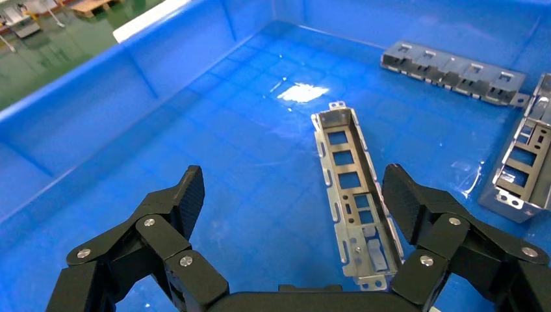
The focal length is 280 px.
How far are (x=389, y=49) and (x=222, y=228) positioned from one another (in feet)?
0.77

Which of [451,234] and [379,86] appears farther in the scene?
[379,86]

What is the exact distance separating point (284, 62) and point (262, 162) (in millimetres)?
139

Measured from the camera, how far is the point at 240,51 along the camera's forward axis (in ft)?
1.13

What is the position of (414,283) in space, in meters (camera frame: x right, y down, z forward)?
(0.037, 0.033, 0.075)

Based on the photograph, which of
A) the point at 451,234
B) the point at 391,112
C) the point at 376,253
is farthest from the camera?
the point at 391,112

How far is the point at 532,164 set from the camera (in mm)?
204

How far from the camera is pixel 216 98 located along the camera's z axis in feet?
0.98

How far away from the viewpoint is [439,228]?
0.322 ft

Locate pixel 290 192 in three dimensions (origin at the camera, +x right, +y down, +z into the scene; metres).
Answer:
(0.011, 0.025, 0.221)

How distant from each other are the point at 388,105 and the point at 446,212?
0.17 metres

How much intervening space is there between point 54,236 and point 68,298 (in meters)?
0.20

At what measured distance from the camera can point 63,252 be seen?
21.6 centimetres

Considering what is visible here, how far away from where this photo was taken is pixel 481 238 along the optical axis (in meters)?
0.10

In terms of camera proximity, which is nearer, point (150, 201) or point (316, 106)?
point (150, 201)

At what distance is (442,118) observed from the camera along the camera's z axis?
9.54 inches

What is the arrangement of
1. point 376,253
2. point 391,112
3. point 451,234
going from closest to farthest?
1. point 451,234
2. point 376,253
3. point 391,112

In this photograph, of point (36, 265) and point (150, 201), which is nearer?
point (150, 201)

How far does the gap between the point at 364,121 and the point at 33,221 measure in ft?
0.98

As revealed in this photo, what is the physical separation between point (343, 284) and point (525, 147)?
0.17 metres

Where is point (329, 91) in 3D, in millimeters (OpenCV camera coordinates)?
(53, -67, 280)

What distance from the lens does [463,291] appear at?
0.17 meters

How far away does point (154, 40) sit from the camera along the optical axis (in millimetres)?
277
